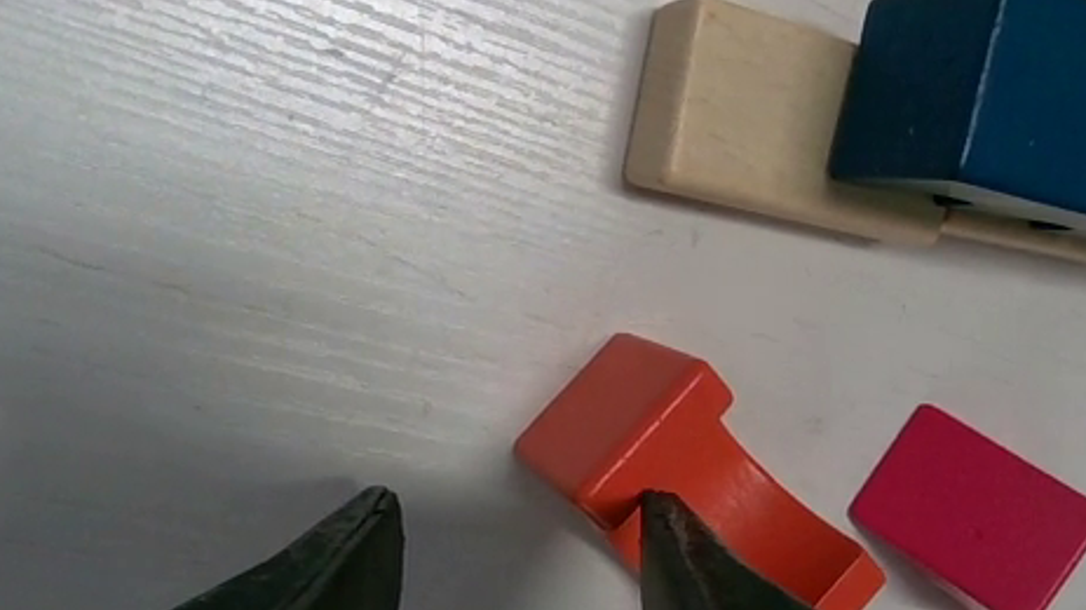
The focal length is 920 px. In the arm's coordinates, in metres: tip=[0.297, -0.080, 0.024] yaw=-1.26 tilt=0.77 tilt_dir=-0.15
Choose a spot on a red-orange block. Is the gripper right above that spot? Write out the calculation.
Red-orange block: at (632, 428)
Going straight down, the gripper lands at: (486, 486)
Error right in the image: about 0.015 m
Error up in the image: about 0.014 m
Image right, in the arm's axes = (cos(yaw), sin(yaw)) = (cos(-1.26), sin(-1.26)) = (0.306, -0.952)
Image up, in the arm's axes = (-sin(yaw), cos(yaw)) = (0.952, 0.306)
Move = error right * image right + error up * image up = 0.015 * (0.306, -0.952) + 0.014 * (0.952, 0.306) = (0.018, -0.010) m
Target = tip + move = (0.297, -0.080) + (0.018, -0.010) = (0.315, -0.090) m
Distance to move = sqrt(0.018^2 + (-0.010)^2) = 0.021 m
Lined up (within 0.02 m)? 0.021 >= 0.02, so no
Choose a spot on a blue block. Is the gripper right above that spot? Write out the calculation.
Blue block: at (1007, 92)
Going straight down, the gripper lands at: (486, 486)
Error right in the image: about 0.062 m
Error up in the image: about 0.063 m
Image right, in the arm's axes = (cos(yaw), sin(yaw)) = (cos(-1.26), sin(-1.26)) = (0.306, -0.952)
Image up, in the arm's axes = (-sin(yaw), cos(yaw)) = (0.952, 0.306)
Move = error right * image right + error up * image up = 0.062 * (0.306, -0.952) + 0.063 * (0.952, 0.306) = (0.079, -0.040) m
Target = tip + move = (0.297, -0.080) + (0.079, -0.040) = (0.376, -0.120) m
Distance to move = sqrt(0.079^2 + (-0.040)^2) = 0.089 m
Lined up (within 0.02 m)? 0.089 >= 0.02, so no
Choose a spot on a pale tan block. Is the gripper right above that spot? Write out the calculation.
Pale tan block: at (742, 87)
Going straight down, the gripper lands at: (486, 486)
Error right in the image: about 0.038 m
Error up in the image: about 0.067 m
Image right, in the arm's axes = (cos(yaw), sin(yaw)) = (cos(-1.26), sin(-1.26)) = (0.306, -0.952)
Image up, in the arm's axes = (-sin(yaw), cos(yaw)) = (0.952, 0.306)
Move = error right * image right + error up * image up = 0.038 * (0.306, -0.952) + 0.067 * (0.952, 0.306) = (0.075, -0.016) m
Target = tip + move = (0.297, -0.080) + (0.075, -0.016) = (0.372, -0.096) m
Distance to move = sqrt(0.075^2 + (-0.016)^2) = 0.077 m
Lined up (within 0.02 m)? 0.077 >= 0.02, so no
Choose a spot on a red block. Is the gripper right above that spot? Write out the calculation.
Red block: at (986, 522)
Going straight down, the gripper lands at: (486, 486)
Error right in the image: about 0.099 m
Error up in the image: about -0.014 m
Image right, in the arm's axes = (cos(yaw), sin(yaw)) = (cos(-1.26), sin(-1.26)) = (0.306, -0.952)
Image up, in the arm's axes = (-sin(yaw), cos(yaw)) = (0.952, 0.306)
Move = error right * image right + error up * image up = 0.099 * (0.306, -0.952) + (-0.014) * (0.952, 0.306) = (0.017, -0.099) m
Target = tip + move = (0.297, -0.080) + (0.017, -0.099) = (0.314, -0.179) m
Distance to move = sqrt(0.017^2 + (-0.099)^2) = 0.100 m
Lined up (within 0.02 m)? 0.100 >= 0.02, so no
